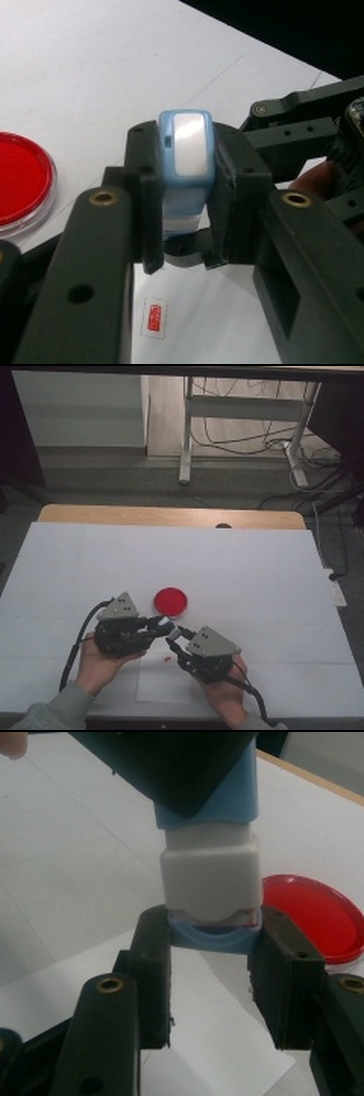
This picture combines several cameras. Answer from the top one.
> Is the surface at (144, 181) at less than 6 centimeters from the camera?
No.
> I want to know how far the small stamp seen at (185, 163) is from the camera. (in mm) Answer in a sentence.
The small stamp seen at (185, 163) sits 100 millimeters from the camera.
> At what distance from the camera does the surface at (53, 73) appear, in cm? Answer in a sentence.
The surface at (53, 73) is at a depth of 30.0 centimeters.
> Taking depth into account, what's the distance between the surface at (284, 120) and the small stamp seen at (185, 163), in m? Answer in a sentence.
Between the surface at (284, 120) and the small stamp seen at (185, 163), the distance is 0.075 meters.
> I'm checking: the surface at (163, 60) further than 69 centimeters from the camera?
No.
